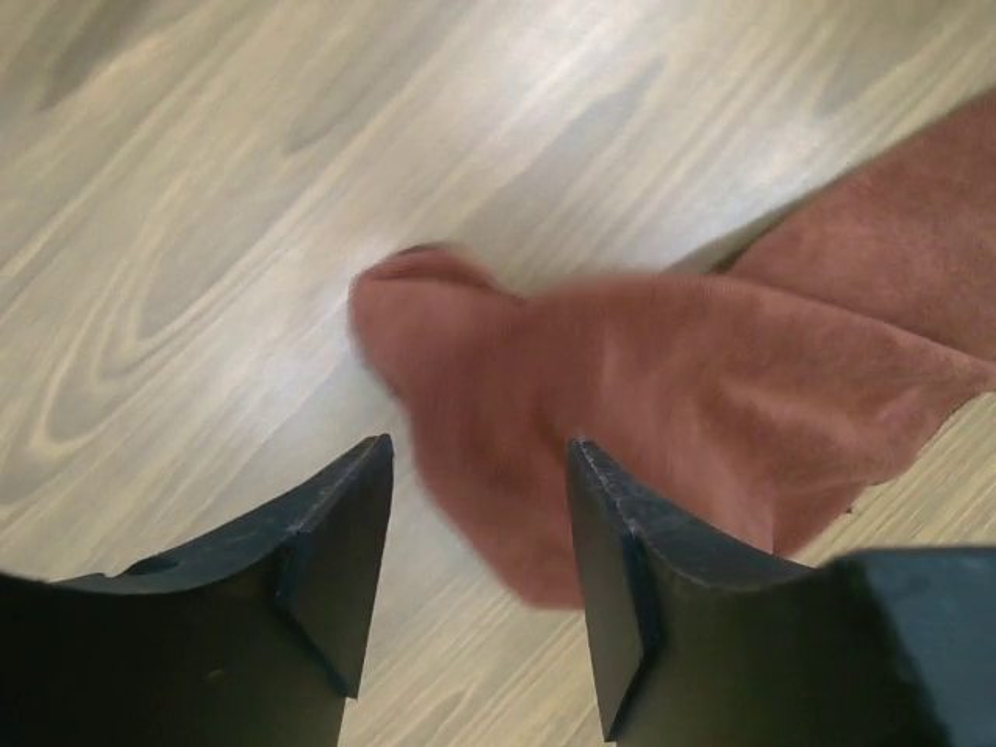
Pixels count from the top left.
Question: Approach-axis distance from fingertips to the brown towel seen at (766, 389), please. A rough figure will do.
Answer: 8 centimetres

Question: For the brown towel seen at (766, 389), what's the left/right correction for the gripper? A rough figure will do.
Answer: 12 centimetres right

